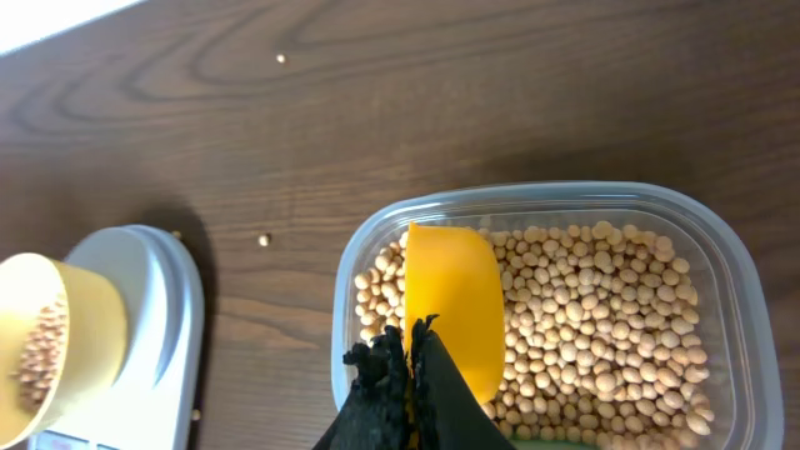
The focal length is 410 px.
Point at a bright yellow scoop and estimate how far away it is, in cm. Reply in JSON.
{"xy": [454, 288], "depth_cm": 11.8}
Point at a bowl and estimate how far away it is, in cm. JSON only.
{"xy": [513, 206], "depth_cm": 17.4}
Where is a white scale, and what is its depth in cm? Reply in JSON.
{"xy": [138, 419], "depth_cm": 28.2}
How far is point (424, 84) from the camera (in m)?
0.28
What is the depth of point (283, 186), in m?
0.31
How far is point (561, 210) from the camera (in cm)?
17.0
